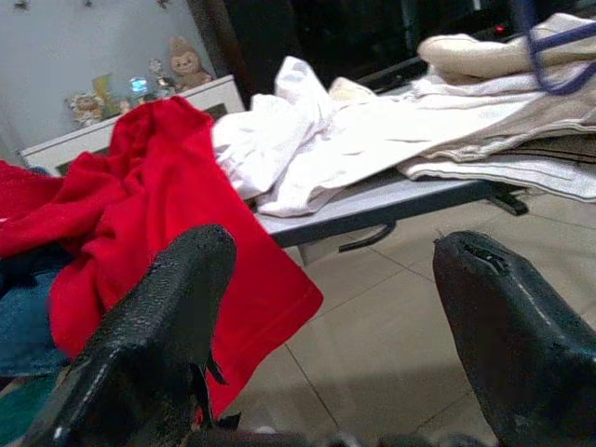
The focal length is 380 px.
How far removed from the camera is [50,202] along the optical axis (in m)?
0.408

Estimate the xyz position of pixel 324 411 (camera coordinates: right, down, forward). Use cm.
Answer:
(6.1, 52.8, 107.0)

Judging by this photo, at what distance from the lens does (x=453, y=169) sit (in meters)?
0.314

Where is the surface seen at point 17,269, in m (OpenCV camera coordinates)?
(-0.306, 0.048, 0.402)

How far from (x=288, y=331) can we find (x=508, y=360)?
303mm

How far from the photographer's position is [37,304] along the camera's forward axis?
0.389 m

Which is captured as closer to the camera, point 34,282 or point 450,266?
point 450,266

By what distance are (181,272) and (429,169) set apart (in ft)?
0.946

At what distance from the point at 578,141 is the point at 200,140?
0.353 metres

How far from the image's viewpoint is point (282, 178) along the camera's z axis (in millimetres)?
397

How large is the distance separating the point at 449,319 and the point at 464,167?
9.82 inches

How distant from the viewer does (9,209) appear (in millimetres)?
405

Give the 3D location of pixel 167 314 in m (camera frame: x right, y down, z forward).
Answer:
(-0.023, 0.015, 0.063)

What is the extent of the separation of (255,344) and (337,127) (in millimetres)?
275

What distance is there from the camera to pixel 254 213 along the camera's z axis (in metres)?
0.394

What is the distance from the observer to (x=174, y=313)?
0.211 ft

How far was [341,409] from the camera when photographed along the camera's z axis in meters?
1.056

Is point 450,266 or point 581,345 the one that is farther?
point 450,266

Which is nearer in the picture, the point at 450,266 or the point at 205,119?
the point at 450,266

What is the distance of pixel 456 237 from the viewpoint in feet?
0.305

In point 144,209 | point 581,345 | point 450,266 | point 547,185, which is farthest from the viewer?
point 144,209

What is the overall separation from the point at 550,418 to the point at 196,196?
0.349 metres

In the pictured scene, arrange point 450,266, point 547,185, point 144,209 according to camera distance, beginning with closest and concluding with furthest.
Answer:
point 450,266
point 547,185
point 144,209
